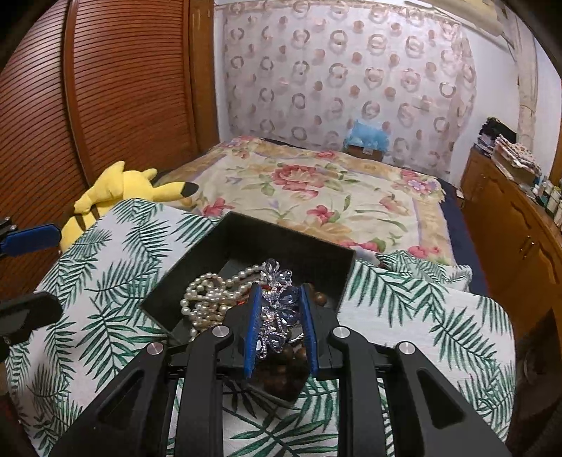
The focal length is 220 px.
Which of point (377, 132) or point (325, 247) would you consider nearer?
point (325, 247)

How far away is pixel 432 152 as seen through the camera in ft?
4.650

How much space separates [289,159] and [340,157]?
0.994 feet

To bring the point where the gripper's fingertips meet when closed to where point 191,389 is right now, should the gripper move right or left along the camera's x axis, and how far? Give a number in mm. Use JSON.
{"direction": "left", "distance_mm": 27}

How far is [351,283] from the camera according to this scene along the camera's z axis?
215 mm

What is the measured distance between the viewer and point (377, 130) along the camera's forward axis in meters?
1.546

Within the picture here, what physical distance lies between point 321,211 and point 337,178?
0.305 m

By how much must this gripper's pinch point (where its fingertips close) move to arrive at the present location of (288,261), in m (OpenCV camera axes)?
(0.008, -0.013, 0.076)

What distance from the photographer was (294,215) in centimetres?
76.3

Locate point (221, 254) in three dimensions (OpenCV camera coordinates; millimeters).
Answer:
(-60, 17, 217)

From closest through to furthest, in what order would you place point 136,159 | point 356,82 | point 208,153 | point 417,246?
1. point 417,246
2. point 136,159
3. point 208,153
4. point 356,82

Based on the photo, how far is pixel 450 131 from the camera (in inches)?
48.31

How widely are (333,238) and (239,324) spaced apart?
0.617 metres

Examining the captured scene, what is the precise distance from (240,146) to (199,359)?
1335 millimetres

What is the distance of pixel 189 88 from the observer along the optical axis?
95.0cm

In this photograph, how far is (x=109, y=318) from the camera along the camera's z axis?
0.174 meters

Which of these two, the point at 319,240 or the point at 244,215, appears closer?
the point at 319,240

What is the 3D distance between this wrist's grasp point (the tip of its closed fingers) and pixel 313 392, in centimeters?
8.9

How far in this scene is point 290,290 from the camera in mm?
125

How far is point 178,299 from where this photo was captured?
0.563ft

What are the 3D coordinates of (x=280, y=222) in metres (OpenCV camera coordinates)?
(0.002, -0.049, 0.713)

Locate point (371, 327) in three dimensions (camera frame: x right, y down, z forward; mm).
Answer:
(85, 84, 176)

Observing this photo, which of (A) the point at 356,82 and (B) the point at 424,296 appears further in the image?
(A) the point at 356,82

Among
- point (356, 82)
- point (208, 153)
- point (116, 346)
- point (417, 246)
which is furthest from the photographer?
point (356, 82)

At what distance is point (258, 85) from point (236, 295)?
2086 mm

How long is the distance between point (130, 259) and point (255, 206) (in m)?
0.596

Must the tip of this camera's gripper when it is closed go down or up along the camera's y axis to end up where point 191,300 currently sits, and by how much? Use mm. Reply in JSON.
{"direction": "down", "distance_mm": 20}
